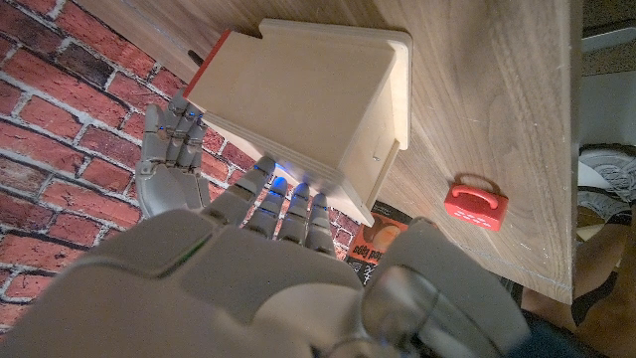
> Who's farther from the camera here, point [206, 154] or point [188, 40]?
point [206, 154]
> How much distance separates the camera from point [126, 48] in cm? Leave out the unit.
55
> Depth to point [569, 230], please. [cm] Leave out the unit.
27
> Compared with point [323, 22], is point [194, 38] farther from the camera? (yes/no)
Yes
> depth from camera for point [77, 26]
[cm] Leave out the unit.
50
